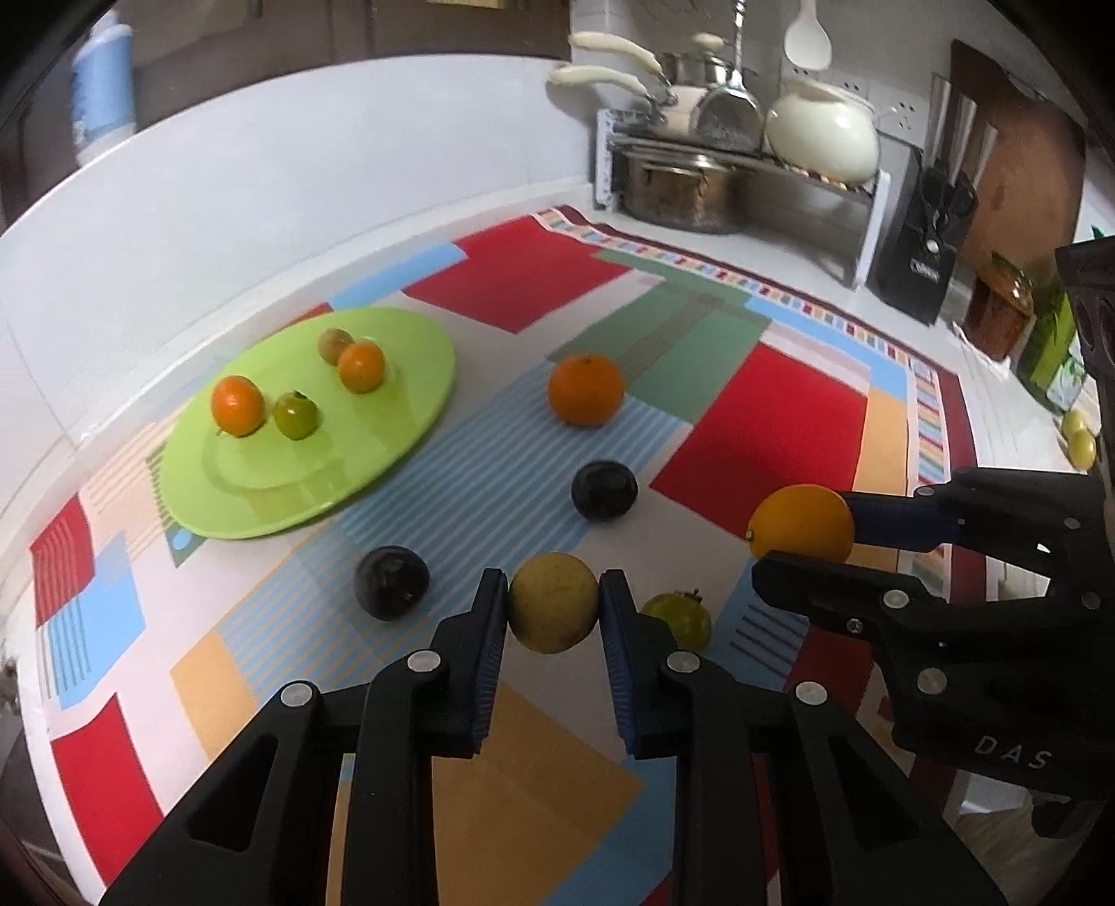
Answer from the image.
What would you say the width of the round brownish-green fruit at x=551, y=611 is in m?

Around 0.024 m.

Can you tell me which is farther away, the lime-green plate or the green tomato at x=690, y=624?

The lime-green plate.

